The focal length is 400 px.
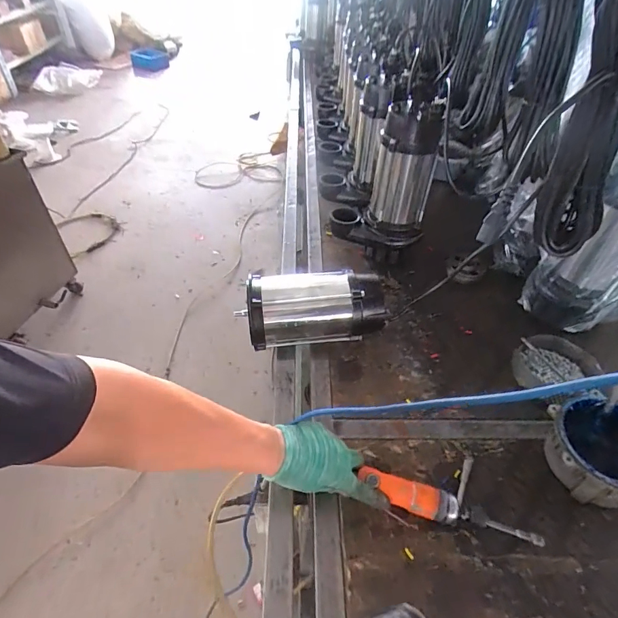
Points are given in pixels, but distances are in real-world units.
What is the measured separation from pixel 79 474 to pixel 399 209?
1.293m

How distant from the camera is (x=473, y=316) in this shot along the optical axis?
0.887 m

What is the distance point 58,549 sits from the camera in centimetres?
125.1

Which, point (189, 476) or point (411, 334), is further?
point (189, 476)

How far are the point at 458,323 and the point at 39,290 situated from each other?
60.96 inches

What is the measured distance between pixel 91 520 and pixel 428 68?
1787 millimetres

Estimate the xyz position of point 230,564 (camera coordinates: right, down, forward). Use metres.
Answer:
(-0.226, 0.737, 1.143)

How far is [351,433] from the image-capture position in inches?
25.96

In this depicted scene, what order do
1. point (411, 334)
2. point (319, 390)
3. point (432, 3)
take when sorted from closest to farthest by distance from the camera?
1. point (319, 390)
2. point (411, 334)
3. point (432, 3)

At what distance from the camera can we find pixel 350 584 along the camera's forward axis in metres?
0.509

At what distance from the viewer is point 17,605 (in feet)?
3.808

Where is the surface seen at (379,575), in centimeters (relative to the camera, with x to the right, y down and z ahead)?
(9.1, 34.5, 51.3)

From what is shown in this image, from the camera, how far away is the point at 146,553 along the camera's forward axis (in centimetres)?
123.8

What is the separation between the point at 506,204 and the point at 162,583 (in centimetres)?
137.6

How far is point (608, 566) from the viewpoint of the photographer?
534mm

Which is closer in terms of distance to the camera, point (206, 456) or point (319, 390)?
point (206, 456)

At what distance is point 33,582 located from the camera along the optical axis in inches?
47.19

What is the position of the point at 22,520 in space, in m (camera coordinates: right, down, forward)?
(-0.906, 0.669, 1.255)

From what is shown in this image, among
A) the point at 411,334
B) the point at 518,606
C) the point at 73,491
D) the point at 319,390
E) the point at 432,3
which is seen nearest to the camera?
the point at 518,606

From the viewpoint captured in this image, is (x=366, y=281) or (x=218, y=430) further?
(x=366, y=281)

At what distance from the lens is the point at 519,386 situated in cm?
72.8

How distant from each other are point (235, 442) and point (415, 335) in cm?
48.2

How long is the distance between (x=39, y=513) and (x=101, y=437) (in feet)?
4.078
